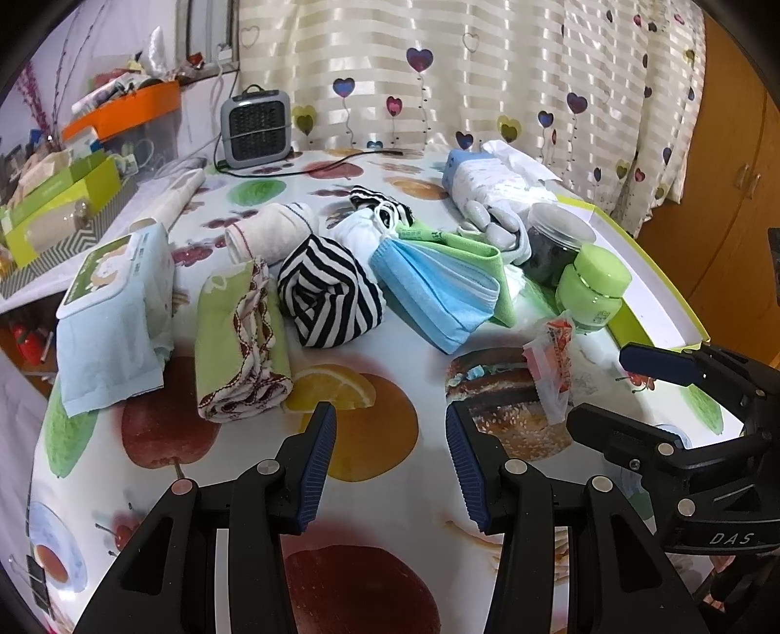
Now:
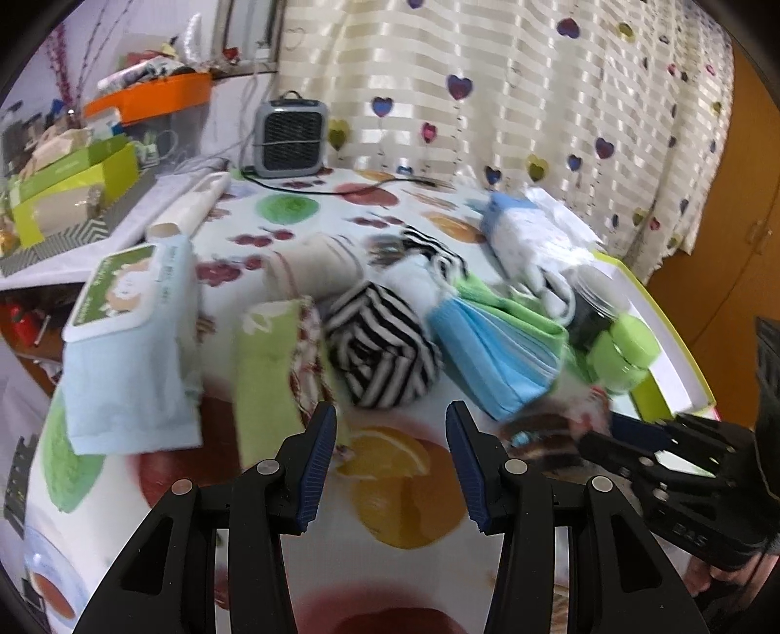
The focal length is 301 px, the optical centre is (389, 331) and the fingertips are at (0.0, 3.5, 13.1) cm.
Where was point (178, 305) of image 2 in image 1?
[147, 275]
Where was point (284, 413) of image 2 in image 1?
[230, 349]
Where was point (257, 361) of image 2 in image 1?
[214, 314]
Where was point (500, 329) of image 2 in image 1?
[437, 261]
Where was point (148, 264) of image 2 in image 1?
[125, 249]
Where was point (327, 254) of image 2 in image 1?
[279, 219]
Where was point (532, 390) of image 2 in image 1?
[475, 317]
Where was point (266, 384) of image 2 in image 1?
[219, 331]
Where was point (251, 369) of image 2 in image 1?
[208, 321]
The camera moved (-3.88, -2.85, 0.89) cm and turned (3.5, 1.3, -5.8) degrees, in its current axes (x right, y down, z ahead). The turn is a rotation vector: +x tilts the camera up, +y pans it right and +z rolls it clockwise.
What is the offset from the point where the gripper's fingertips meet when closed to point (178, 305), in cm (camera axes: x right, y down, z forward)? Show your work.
In image 1: (147, 275)
Lens distortion: too large to triangulate
Depth by eye ≈ 13.4 cm
Right of the camera ≈ -11.4 cm
Down from the camera ≈ -1.4 cm
From the fingertips = (right, down, depth) − fingertips = (-11.4, -1.4, 13.4) − (0.0, 3.5, 13.1) = (-11.4, -4.9, 0.3) cm
Would closing now pinch that exact spot? no
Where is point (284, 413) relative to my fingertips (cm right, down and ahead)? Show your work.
In image 1: (230, 349)
Lens distortion: too large to triangulate
Depth by eye ≈ 12.8 cm
Right of the camera ≈ -4.8 cm
Down from the camera ≈ 3.7 cm
From the fingertips = (right, down, depth) − fingertips = (-4.8, 3.7, 12.8) − (0.0, 3.5, 13.1) = (-4.8, 0.2, -0.3) cm
Would closing now pinch that exact spot? maybe
